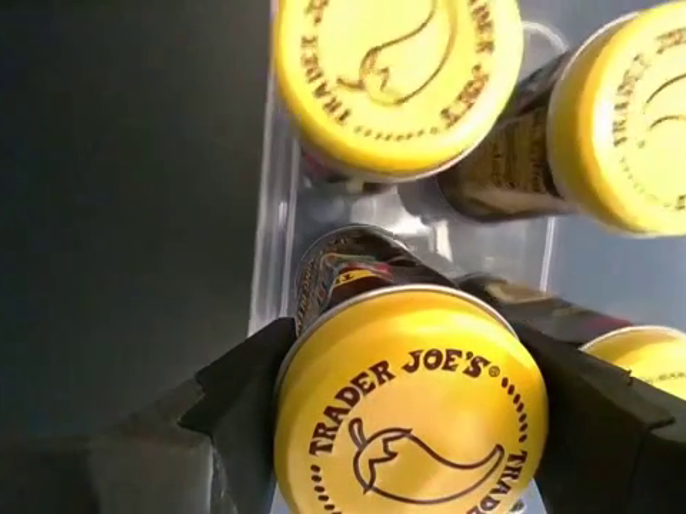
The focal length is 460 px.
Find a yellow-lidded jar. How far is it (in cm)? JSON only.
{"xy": [408, 416], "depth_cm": 7.7}
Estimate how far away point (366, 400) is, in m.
0.076
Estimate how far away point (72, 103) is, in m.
0.193
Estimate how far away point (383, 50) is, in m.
0.090
